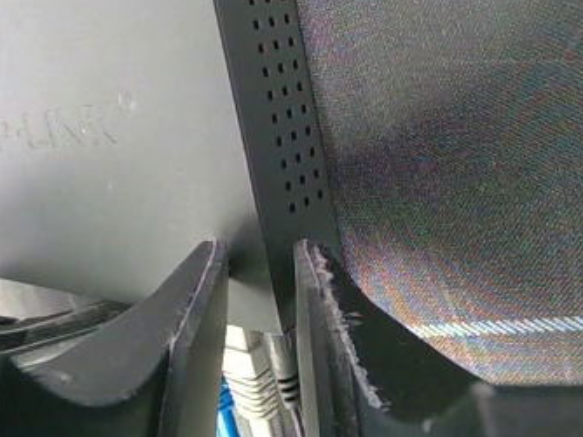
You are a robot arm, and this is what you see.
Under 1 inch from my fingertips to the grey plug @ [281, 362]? No
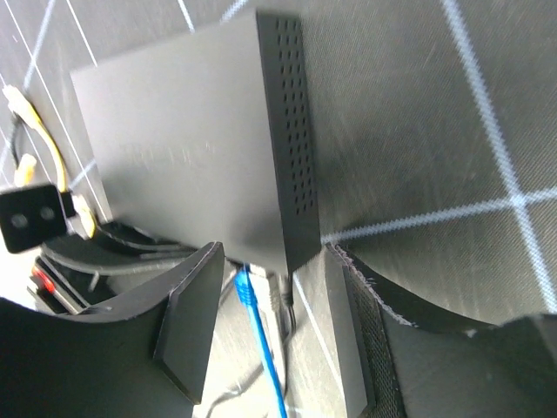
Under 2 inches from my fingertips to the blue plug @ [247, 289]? Yes
